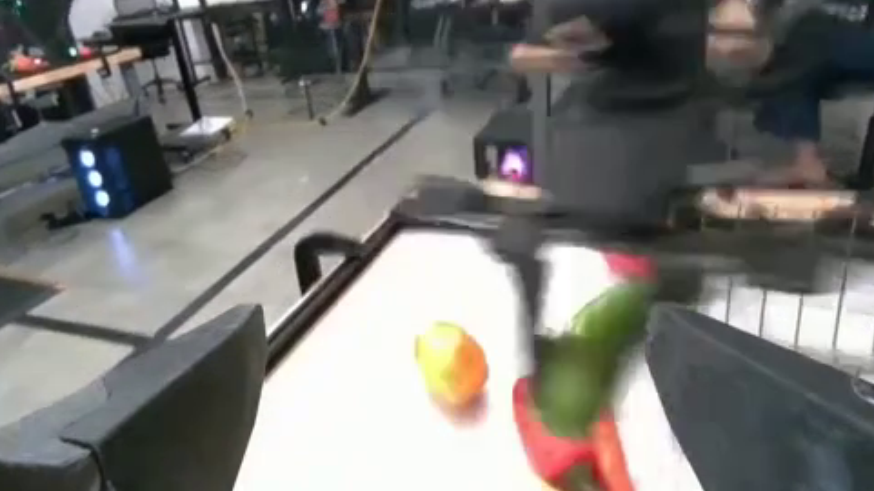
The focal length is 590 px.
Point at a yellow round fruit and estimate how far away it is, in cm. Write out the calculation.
Location: (451, 355)
Endpoints: (437, 325), (468, 402)
Size in the image = √((468 − 437)² + (402 − 325)²) = 83 px
Physical size ≈ 6.9 cm
Depth = focal length × physical size / size in the image = 590 × 6.9 / 83 = 49.0 cm
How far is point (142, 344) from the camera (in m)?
2.048
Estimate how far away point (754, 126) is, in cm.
212.8
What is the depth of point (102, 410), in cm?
6.7
